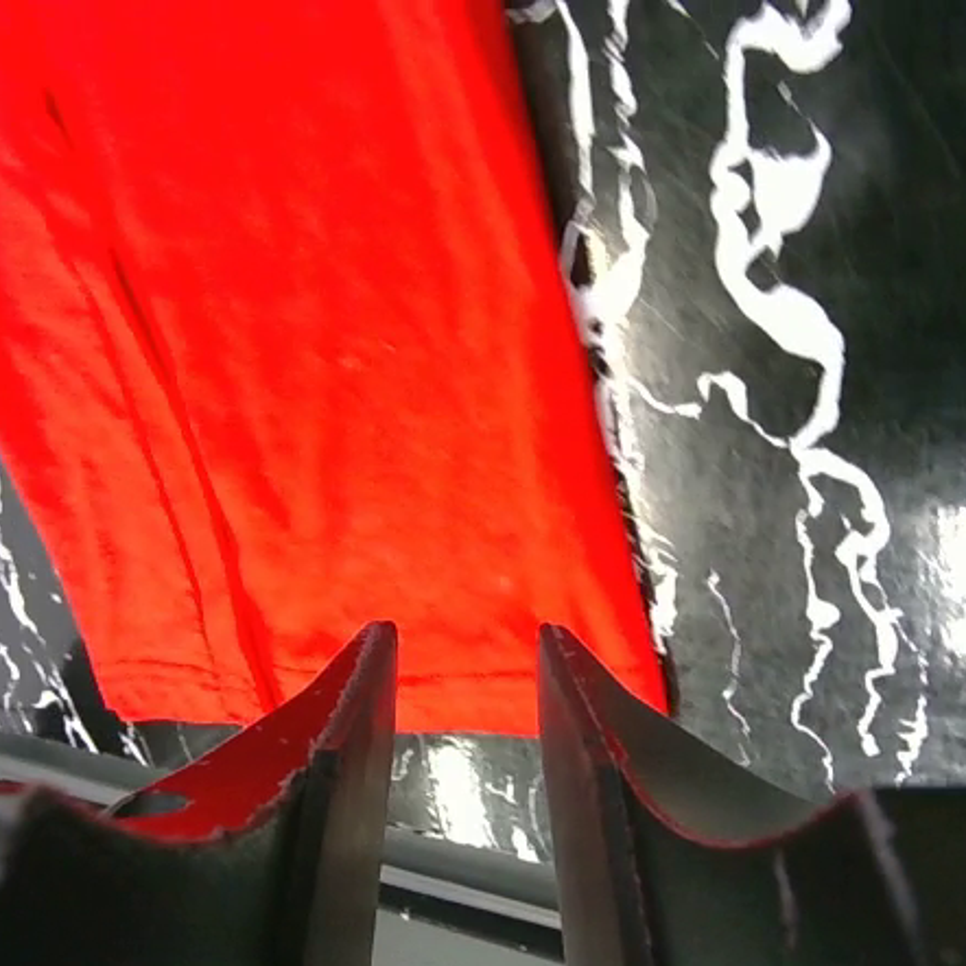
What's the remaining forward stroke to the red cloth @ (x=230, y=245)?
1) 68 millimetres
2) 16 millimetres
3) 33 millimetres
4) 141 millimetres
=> 4)
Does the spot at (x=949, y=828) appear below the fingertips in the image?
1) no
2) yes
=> 2)
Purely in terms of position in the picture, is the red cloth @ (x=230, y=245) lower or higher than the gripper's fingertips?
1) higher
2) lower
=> 1)
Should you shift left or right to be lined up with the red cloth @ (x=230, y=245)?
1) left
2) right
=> 1)
